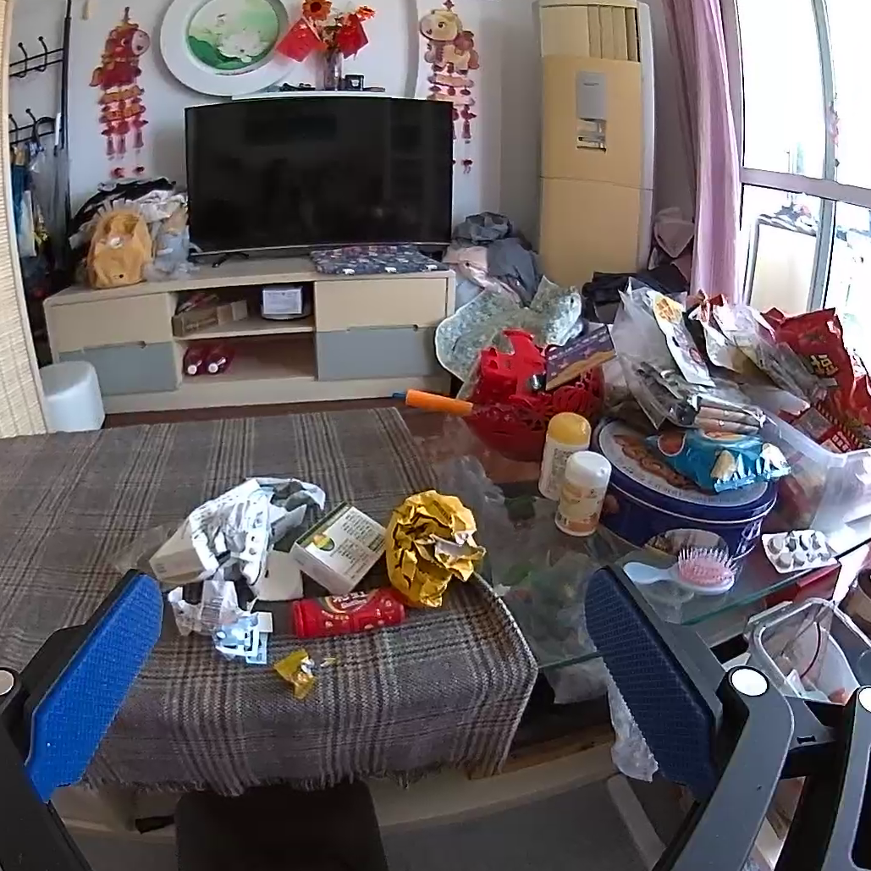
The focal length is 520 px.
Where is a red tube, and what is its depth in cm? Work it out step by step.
Pixel: (350, 612)
Opposite edges: (292, 621), (404, 606)
Span in pixels = sqrt((404 - 292)^2 + (621 - 606)^2) = 113 px
Physical span ≈ 9.3 cm
Depth = focal length * physical span / span in pixels = 520 * 9.3 / 113 = 42.8 cm
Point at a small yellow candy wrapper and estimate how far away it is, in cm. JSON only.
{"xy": [297, 669], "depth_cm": 36.1}
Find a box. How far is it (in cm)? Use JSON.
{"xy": [342, 547], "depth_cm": 46.4}
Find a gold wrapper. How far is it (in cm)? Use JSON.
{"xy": [431, 547], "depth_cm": 42.5}
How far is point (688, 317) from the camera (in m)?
0.63
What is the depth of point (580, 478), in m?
0.51
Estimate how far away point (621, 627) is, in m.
0.09
